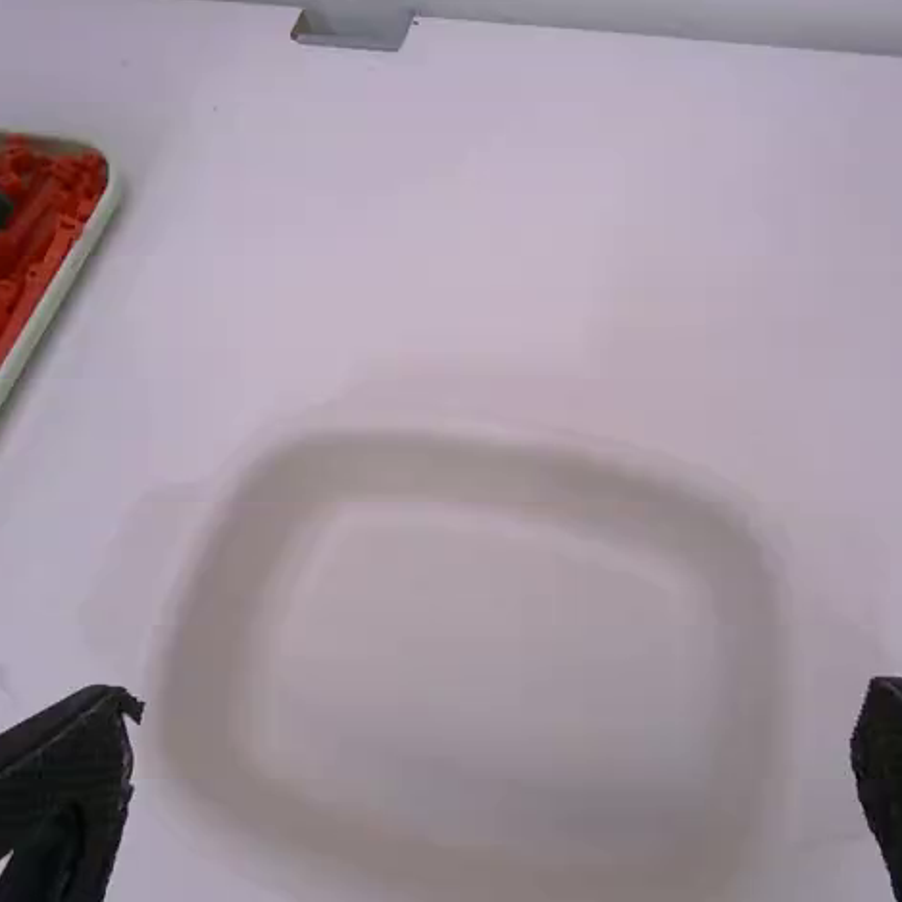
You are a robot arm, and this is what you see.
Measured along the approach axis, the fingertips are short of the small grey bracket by 416 mm.
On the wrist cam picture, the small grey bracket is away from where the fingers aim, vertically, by 98 mm up.
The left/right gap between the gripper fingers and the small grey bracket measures 66 mm left.
